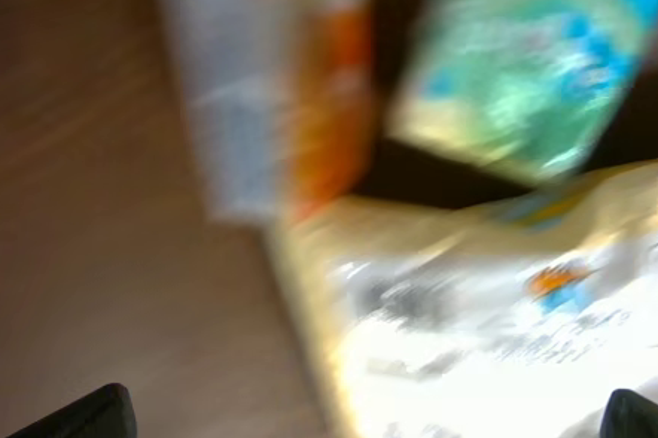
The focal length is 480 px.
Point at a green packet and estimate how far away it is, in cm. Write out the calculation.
Pixel: (538, 35)
Edge pixels: (428, 16), (626, 84)
Span in pixels = sqrt((626 - 428)^2 + (84 - 16)^2) = 209 px
Physical span ≈ 5.5 cm
Depth = focal length * physical span / span in pixels = 480 * 5.5 / 209 = 12.6 cm
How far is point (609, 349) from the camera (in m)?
0.138
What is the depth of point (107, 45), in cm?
16.1
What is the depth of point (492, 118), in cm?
13.2
